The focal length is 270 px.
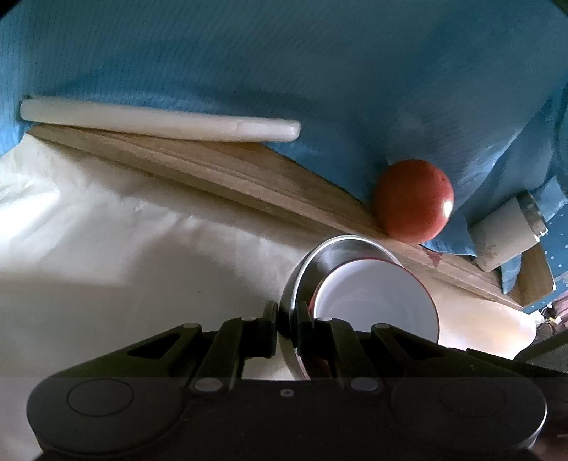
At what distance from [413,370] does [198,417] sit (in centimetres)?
5.8

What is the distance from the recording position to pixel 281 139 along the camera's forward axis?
20.2cm

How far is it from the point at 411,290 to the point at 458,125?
0.136m

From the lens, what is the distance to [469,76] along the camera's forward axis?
0.411 ft

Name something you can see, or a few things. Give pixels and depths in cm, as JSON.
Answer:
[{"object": "red tomato", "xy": [413, 200], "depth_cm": 18.2}, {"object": "blue cloth", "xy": [284, 53], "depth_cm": 15.8}, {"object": "long white stick", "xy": [159, 120], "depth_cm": 15.4}, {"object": "tilted steel bowl", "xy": [301, 269], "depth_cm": 15.0}, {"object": "white bottle", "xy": [504, 241], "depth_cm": 23.7}]

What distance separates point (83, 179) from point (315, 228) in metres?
0.208

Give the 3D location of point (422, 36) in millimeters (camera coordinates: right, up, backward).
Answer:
(96, 147, -126)

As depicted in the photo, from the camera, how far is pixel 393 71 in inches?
6.15

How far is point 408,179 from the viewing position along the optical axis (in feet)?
0.608

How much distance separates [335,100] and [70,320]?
0.865ft

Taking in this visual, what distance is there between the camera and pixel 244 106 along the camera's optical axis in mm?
197

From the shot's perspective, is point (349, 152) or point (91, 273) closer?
point (91, 273)

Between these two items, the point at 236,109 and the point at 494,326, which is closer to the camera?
the point at 236,109

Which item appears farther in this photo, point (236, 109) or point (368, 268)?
point (236, 109)

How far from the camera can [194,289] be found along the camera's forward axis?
192mm

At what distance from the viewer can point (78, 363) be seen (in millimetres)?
126

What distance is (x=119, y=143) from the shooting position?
5.98 inches

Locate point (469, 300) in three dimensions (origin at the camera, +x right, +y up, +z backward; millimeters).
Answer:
(242, -75, -285)
